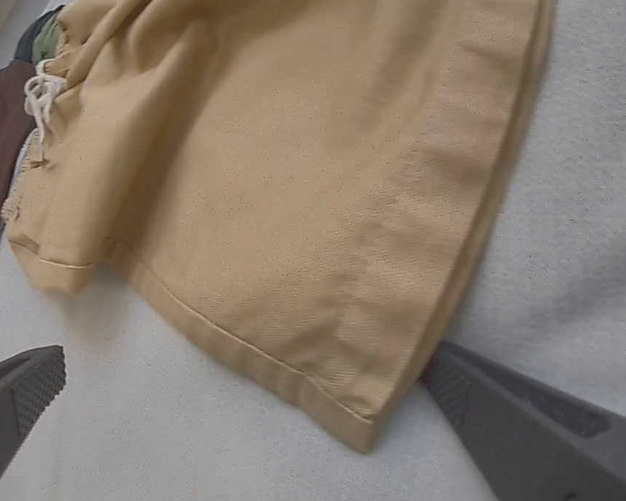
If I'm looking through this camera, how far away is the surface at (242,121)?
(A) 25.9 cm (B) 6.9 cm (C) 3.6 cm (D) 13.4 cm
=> D
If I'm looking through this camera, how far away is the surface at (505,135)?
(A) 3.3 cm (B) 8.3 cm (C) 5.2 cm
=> B
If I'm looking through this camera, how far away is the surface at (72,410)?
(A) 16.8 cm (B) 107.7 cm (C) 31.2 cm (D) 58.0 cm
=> A
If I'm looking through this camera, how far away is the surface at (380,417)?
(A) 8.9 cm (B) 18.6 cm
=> A
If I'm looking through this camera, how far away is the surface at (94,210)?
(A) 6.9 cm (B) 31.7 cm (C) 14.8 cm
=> C
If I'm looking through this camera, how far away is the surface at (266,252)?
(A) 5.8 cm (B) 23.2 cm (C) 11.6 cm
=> C
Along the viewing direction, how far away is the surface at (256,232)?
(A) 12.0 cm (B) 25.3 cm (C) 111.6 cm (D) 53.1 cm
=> A
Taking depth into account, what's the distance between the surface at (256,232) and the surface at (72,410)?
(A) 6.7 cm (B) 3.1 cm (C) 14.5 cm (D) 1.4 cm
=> C
